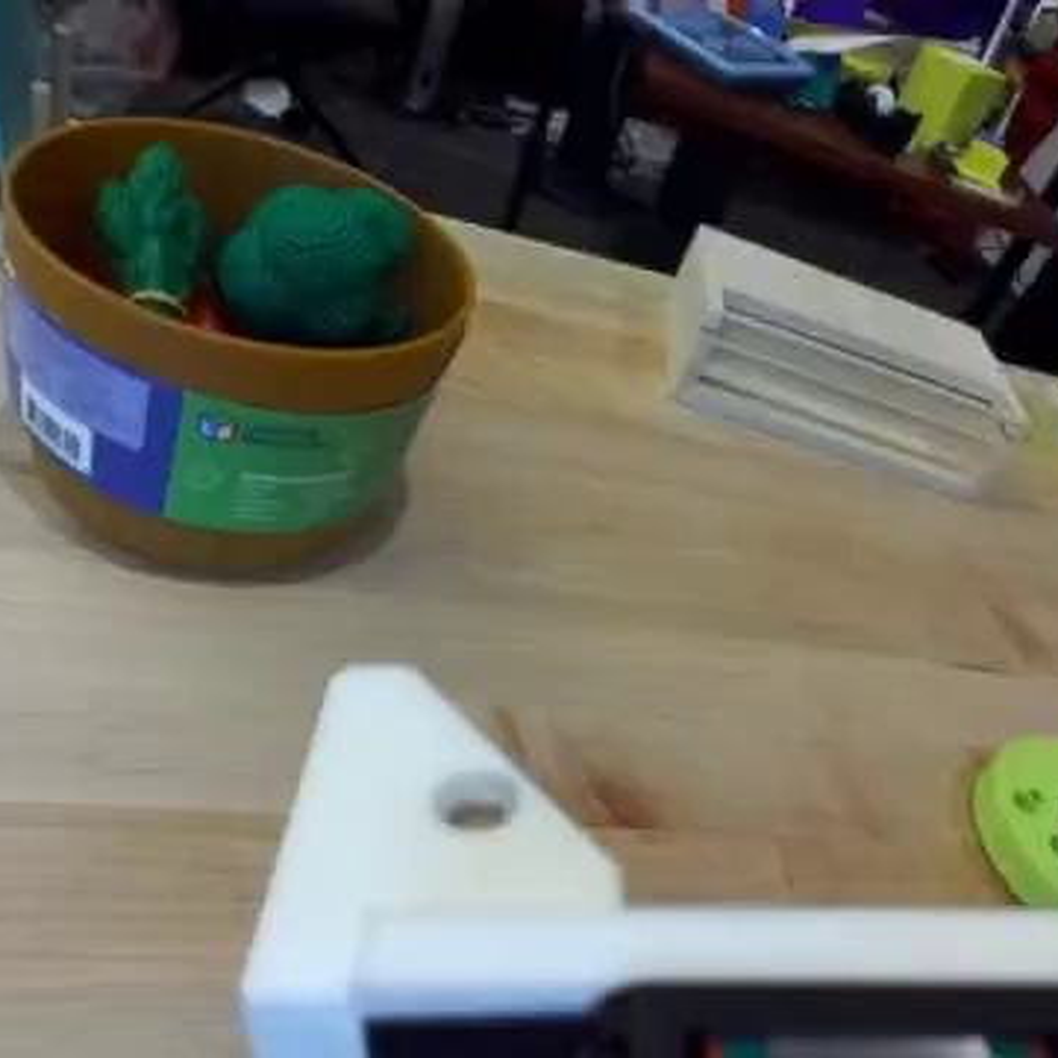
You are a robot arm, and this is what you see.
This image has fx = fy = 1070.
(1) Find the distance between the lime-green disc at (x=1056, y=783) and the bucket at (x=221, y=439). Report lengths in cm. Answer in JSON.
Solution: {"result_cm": 31.7}
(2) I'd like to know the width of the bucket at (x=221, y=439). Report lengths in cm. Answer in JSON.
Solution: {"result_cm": 12.8}
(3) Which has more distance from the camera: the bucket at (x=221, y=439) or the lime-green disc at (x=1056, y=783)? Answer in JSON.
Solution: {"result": "lime-green disc"}
